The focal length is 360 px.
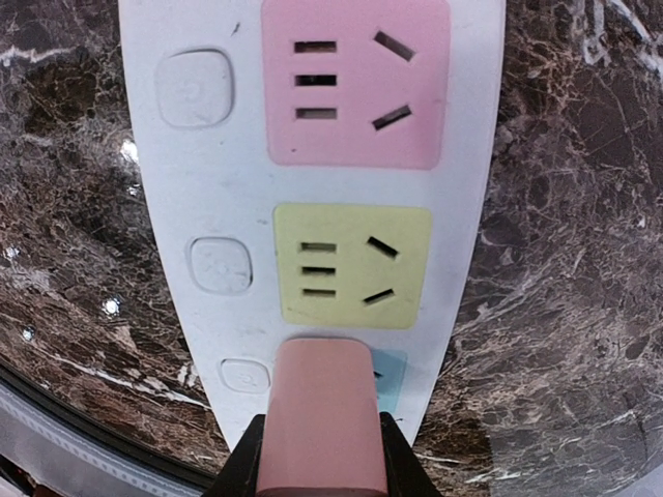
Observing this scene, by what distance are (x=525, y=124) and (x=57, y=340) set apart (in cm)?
23.9

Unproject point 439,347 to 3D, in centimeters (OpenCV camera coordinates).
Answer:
(3.3, 2.7, 9.2)

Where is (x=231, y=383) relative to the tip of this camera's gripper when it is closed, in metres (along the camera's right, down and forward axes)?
(-0.030, -0.008, 0.014)

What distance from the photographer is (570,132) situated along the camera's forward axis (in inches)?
3.32

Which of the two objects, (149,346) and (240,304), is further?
(149,346)

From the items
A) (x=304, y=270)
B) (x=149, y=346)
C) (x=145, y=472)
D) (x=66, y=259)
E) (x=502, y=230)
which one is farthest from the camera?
(x=145, y=472)

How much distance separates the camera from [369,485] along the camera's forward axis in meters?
0.06

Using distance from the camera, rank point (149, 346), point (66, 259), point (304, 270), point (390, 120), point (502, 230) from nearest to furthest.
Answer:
1. point (390, 120)
2. point (304, 270)
3. point (502, 230)
4. point (66, 259)
5. point (149, 346)

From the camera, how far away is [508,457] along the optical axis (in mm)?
180

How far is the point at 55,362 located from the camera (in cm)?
17.5

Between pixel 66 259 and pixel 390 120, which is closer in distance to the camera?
pixel 390 120

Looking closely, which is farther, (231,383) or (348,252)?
(231,383)

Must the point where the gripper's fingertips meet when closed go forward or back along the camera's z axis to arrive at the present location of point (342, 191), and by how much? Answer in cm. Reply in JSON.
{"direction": "back", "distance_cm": 2.3}

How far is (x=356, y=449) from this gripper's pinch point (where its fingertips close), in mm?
31

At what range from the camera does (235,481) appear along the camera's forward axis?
2.50 inches

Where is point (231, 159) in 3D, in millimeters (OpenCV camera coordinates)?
(-18, -18, 69)

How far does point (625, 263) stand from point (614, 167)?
4.3 cm

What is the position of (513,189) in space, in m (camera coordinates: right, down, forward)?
(0.058, -0.018, 0.096)

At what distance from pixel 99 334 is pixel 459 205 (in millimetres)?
169

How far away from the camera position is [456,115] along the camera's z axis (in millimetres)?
60

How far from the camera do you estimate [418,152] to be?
6.5cm

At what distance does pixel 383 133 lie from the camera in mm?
64

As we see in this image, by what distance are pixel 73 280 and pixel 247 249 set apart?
11.0 cm

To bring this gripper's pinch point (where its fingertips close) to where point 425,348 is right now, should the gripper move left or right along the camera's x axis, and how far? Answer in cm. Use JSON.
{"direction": "right", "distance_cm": 2.8}

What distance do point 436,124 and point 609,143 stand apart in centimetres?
7.4

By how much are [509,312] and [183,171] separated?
11.9 cm

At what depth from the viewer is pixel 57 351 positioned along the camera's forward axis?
167mm
